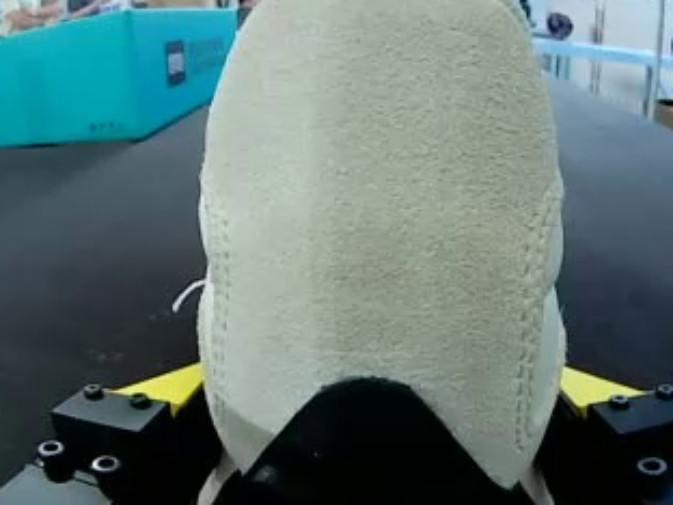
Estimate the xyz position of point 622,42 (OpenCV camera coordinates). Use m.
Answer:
(2.776, -1.996, 3.463)

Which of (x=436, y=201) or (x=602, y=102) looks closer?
(x=436, y=201)

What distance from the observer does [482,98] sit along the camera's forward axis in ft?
0.187

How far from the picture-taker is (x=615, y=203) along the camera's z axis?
27.4cm

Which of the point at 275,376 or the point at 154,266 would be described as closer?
the point at 275,376

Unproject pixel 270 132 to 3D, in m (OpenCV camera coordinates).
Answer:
(-0.010, -0.017, 0.063)

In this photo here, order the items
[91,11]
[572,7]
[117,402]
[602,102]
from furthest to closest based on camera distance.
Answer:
[572,7]
[91,11]
[602,102]
[117,402]

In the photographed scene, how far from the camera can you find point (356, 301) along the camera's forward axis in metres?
0.063

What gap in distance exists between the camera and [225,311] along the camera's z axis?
0.071 meters

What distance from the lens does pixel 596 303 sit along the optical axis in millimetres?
182

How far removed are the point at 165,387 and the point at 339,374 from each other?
5.0 cm

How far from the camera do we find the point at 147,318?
187 millimetres

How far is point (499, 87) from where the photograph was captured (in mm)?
57

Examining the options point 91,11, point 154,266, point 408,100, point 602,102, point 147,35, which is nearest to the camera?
point 408,100

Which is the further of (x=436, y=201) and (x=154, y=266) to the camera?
(x=154, y=266)

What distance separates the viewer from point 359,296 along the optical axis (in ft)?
0.206

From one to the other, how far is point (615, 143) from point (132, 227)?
0.451 meters

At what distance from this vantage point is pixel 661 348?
0.487 ft

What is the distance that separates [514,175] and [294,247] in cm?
3.3

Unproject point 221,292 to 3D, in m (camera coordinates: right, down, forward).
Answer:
(-0.018, 0.007, 0.071)

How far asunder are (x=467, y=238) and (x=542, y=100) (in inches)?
0.96

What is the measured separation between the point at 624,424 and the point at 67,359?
0.186 m

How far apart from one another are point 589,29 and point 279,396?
17.676 ft
